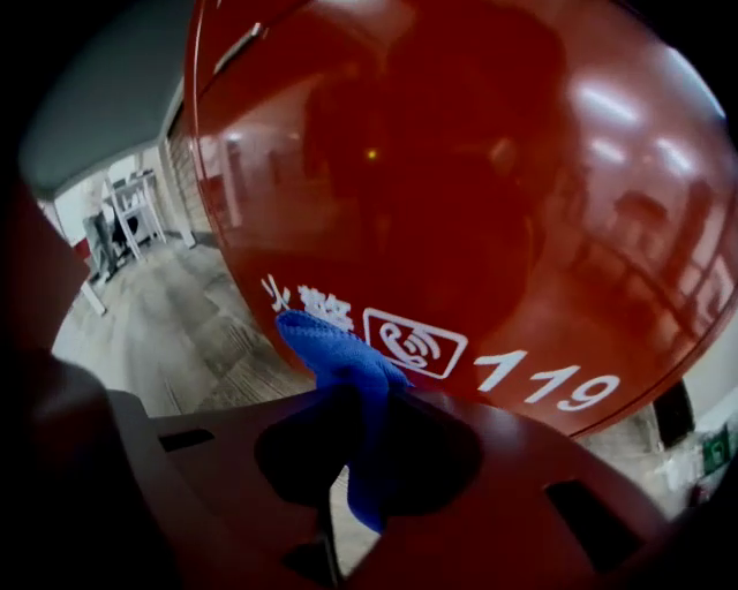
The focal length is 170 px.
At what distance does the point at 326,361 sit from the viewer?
97 mm

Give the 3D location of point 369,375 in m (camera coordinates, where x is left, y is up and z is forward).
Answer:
(0.002, -0.044, 0.092)

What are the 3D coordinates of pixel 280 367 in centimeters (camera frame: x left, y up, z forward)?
(14.6, -11.4, 24.9)

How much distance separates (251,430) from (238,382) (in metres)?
0.27

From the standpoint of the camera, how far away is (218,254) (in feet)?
2.05

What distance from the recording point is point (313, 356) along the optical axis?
0.319 feet

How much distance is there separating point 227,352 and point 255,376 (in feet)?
0.30

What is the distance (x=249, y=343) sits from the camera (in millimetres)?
281

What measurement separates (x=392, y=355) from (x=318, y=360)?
0.04 m

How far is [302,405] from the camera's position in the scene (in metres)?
0.07

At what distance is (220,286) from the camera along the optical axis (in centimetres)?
43.1

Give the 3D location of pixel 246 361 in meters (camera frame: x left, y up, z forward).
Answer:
(0.219, -0.114, 0.253)

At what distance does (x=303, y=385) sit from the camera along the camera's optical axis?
227 millimetres

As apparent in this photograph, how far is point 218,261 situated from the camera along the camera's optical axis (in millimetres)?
571

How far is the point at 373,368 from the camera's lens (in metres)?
0.09
